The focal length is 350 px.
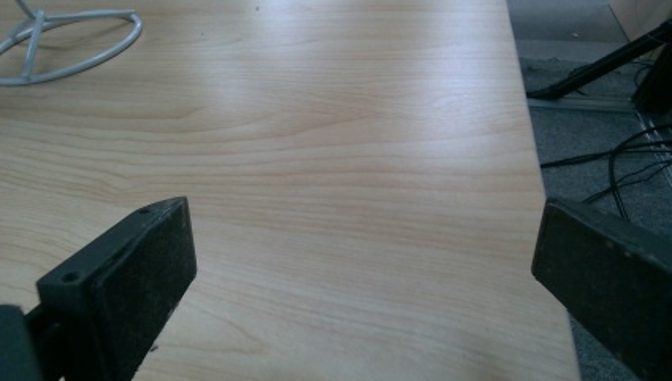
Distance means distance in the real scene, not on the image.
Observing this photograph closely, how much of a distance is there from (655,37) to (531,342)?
4.180 ft

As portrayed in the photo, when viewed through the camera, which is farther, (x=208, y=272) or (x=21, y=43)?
(x=21, y=43)

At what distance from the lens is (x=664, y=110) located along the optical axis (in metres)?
1.070

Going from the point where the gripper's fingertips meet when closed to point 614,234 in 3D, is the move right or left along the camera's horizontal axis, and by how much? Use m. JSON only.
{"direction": "right", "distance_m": 0.048}

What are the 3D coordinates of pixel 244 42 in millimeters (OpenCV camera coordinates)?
(-75, -123, 286)

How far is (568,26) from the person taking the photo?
1530 millimetres

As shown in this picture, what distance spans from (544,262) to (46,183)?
24.3 cm

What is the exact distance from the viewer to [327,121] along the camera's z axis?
205mm

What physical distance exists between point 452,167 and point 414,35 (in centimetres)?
14.3

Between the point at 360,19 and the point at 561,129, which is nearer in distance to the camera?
the point at 360,19

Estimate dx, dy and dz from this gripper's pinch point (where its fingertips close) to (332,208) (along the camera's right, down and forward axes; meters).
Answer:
(-0.010, 0.002, 0.050)

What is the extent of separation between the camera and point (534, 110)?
1184 mm

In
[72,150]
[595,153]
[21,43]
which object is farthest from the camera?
[595,153]

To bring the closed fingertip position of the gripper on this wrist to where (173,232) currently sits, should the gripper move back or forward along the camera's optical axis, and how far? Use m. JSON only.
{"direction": "back", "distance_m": 0.030}

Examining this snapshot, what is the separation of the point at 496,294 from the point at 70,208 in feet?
0.680

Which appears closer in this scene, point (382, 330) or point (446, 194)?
point (382, 330)

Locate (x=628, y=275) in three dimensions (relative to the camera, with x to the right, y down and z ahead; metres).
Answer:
(0.056, 0.016, 0.065)

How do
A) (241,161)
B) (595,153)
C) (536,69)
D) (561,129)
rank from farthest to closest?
(536,69) > (561,129) > (595,153) > (241,161)

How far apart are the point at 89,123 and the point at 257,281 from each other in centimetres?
18.0

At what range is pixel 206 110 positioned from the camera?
0.741 feet

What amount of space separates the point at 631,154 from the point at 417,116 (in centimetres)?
115.6

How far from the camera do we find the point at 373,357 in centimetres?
11.8

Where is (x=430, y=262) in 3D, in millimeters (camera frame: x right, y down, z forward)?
(38, 29, 139)

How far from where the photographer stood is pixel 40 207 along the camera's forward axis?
0.596ft

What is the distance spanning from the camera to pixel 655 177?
3.098 feet

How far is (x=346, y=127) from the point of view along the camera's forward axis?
0.200 m

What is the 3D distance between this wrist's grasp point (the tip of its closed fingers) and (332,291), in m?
0.042
